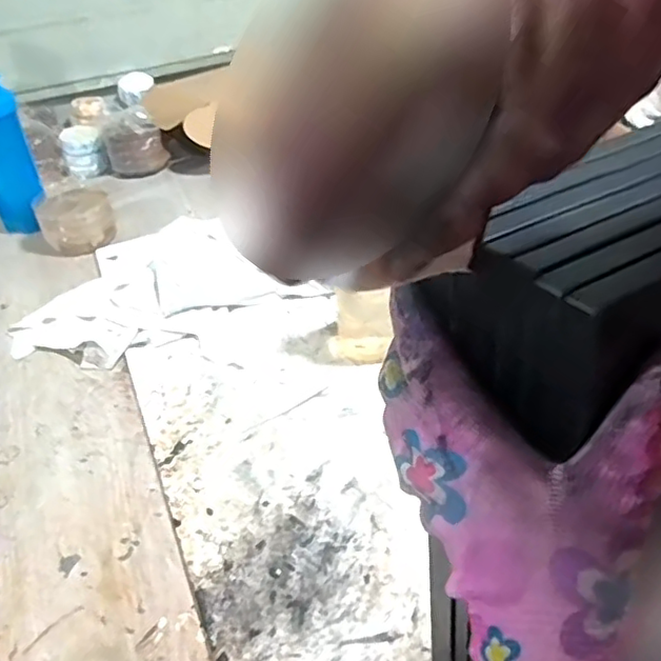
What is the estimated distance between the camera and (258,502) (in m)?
0.558

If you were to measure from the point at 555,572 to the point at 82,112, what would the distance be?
1.276m

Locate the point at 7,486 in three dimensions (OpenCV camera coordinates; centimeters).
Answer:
(-30.6, 14.8, 59.0)

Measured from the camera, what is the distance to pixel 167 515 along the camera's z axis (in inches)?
21.73

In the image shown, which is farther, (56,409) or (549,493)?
(56,409)

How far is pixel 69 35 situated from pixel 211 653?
1214mm

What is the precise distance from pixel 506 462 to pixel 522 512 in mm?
17

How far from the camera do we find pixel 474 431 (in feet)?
0.721

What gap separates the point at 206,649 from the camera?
1.499 feet

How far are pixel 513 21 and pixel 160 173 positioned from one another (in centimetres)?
105.0

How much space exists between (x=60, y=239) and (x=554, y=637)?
0.873 metres

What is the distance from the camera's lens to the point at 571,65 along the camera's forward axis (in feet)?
0.447

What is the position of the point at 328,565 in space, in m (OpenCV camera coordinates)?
(-0.001, 0.191, 0.504)

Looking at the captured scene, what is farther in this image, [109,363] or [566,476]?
[109,363]

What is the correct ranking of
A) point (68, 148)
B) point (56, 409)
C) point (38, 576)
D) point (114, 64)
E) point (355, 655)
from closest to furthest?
point (355, 655)
point (38, 576)
point (56, 409)
point (68, 148)
point (114, 64)

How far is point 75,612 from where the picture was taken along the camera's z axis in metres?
0.488

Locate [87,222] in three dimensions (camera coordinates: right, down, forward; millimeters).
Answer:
(-347, -154, 890)

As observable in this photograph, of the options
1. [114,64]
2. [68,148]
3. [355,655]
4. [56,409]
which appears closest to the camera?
[355,655]

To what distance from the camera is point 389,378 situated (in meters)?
0.258

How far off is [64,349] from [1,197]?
0.366 metres

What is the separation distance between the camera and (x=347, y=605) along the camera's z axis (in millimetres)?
475

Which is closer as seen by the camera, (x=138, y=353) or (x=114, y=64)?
(x=138, y=353)

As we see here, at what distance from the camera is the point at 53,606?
49.2cm
